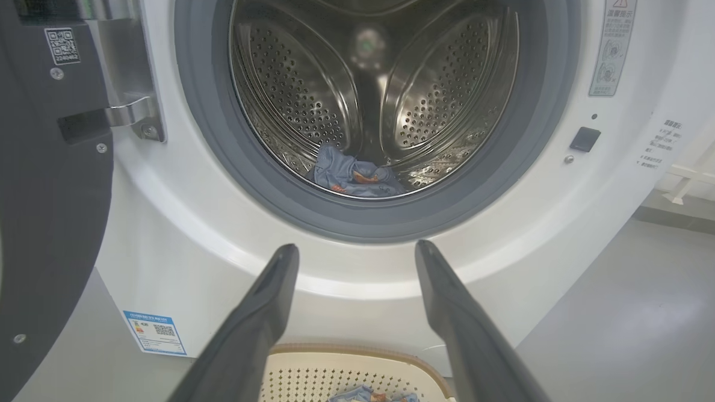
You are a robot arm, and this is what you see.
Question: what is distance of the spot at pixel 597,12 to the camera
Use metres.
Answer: 0.202 m

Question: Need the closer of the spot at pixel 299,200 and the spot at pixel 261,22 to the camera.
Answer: the spot at pixel 299,200

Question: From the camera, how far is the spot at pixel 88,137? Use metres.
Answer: 0.201 m

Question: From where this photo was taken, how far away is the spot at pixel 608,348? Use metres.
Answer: 0.614 m

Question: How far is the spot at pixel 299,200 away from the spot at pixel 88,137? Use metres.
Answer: 0.176 m

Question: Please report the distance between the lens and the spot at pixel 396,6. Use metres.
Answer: 0.462 m

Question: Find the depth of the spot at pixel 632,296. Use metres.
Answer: 0.760 m

